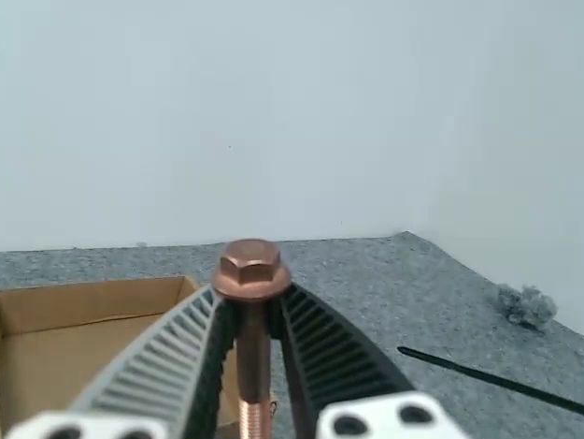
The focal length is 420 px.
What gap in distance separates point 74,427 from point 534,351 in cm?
63.7

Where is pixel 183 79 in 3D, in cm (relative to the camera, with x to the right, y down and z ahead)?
(-13.6, -17.6, 53.3)

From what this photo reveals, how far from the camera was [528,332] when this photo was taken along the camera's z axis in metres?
0.613

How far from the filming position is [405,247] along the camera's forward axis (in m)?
0.806

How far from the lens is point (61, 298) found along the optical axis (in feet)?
1.259

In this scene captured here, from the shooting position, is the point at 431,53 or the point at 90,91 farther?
the point at 431,53

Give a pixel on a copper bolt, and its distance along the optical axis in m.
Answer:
(252, 277), 0.109 m

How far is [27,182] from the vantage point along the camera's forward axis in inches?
19.52

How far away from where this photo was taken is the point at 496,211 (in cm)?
76.1

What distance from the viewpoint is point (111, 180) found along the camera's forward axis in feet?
1.799

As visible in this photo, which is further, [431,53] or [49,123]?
[431,53]

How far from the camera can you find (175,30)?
500 mm

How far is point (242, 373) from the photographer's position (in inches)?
5.02

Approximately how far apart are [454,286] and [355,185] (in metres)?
0.243

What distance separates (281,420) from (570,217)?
1.824 ft

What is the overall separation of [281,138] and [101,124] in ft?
0.840

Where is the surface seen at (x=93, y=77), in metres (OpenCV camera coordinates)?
(-0.225, -0.161, 0.480)
